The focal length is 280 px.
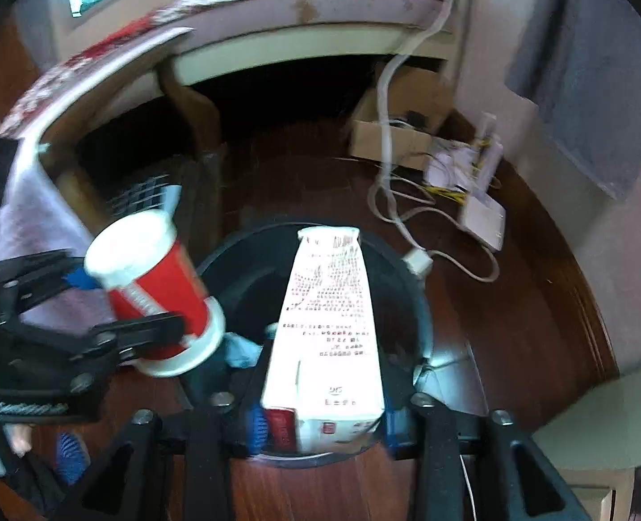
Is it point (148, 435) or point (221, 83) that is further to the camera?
point (221, 83)

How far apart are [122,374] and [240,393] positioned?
0.56 m

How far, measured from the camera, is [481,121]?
1.967 ft

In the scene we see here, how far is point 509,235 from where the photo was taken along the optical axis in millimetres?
556

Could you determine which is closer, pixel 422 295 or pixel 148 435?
pixel 148 435

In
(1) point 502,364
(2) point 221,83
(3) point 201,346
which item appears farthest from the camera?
(2) point 221,83

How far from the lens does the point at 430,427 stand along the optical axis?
0.198ft

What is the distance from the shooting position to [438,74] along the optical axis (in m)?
0.65

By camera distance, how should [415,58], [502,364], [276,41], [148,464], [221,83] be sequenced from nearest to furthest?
[148,464] → [502,364] → [276,41] → [415,58] → [221,83]

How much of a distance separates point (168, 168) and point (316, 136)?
0.45 m

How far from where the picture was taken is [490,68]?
0.51 meters

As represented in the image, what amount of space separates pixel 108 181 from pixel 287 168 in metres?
0.58

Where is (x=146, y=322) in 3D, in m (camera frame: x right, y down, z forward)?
(-0.080, 0.027, 0.105)

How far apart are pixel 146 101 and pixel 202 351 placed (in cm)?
75.3

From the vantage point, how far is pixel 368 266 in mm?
295

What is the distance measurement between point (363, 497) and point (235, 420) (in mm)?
420

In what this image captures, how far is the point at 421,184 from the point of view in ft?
2.10

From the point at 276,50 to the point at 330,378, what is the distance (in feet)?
2.46

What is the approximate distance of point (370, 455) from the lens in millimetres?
353

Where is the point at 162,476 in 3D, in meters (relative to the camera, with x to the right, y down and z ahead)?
(-0.044, 0.059, 0.049)

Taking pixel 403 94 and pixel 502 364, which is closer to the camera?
pixel 502 364

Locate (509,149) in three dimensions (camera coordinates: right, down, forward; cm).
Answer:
(51.3, -30.9, 57.3)

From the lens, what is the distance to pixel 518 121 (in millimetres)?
504
